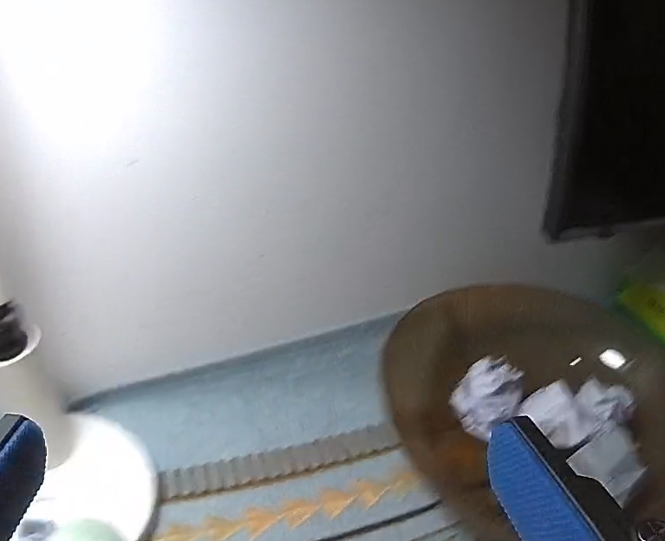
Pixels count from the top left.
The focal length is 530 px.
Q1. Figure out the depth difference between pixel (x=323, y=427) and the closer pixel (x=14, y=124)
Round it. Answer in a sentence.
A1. The depth offset of pixel (x=323, y=427) relative to pixel (x=14, y=124) is 4in.

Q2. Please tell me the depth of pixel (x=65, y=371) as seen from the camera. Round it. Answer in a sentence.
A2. The camera sees pixel (x=65, y=371) at a depth of 16in.

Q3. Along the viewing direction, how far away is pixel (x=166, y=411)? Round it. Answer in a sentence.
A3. As far as I can tell, pixel (x=166, y=411) is 17in from the camera.

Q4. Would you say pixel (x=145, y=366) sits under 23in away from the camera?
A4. Yes.

